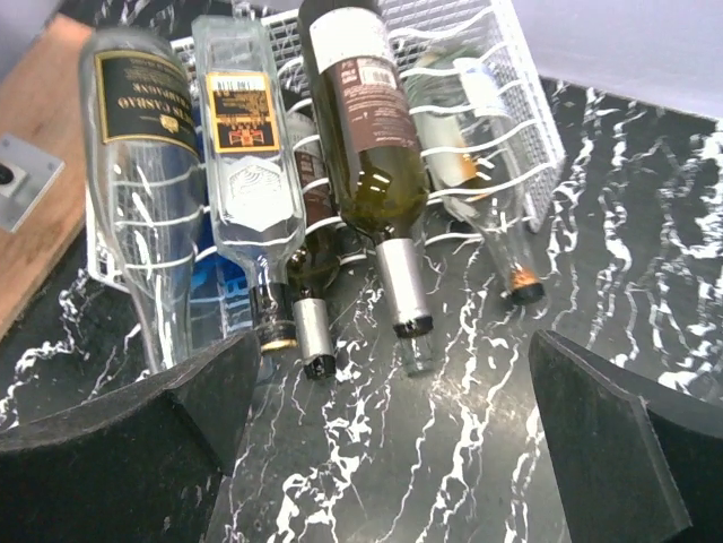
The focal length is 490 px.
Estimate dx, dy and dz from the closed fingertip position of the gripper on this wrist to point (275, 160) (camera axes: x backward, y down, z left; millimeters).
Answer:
(-219, -102, 73)

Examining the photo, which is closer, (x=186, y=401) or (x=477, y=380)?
(x=186, y=401)

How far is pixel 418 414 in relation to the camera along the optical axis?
452 mm

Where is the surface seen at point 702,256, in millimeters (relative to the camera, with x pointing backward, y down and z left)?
(-447, -15, -331)

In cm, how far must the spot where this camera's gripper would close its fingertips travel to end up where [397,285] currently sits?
19.6

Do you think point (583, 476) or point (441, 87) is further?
point (441, 87)

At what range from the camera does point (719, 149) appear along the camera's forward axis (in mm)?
476

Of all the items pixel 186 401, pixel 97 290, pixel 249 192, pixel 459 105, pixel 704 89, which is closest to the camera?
pixel 186 401

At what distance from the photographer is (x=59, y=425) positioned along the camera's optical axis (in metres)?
0.08

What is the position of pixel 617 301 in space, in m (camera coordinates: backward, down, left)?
(-0.449, 0.029, -0.246)

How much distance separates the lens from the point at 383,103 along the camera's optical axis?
1.177 feet

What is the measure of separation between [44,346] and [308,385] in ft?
0.96

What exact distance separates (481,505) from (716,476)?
0.41 meters

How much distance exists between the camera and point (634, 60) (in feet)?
1.57

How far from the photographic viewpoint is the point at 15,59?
0.70m

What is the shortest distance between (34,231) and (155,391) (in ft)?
1.91

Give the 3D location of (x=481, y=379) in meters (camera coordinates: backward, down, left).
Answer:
(-0.451, 0.101, -0.114)

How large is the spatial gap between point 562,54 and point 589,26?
0.05m

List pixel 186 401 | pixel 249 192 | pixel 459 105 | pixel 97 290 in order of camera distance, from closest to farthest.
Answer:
pixel 186 401
pixel 249 192
pixel 459 105
pixel 97 290

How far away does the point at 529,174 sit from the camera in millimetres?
382

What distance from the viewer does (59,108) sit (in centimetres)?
62.7

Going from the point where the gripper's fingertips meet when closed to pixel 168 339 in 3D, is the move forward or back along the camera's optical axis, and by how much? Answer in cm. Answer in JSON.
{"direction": "forward", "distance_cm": 21.1}

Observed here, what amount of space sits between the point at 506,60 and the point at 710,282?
28.3cm

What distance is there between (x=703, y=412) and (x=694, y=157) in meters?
0.51

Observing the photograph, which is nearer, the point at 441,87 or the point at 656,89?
the point at 441,87

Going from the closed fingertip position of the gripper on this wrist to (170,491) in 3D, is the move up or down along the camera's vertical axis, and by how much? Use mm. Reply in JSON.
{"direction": "down", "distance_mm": 21}

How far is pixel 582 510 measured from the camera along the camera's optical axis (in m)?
0.10
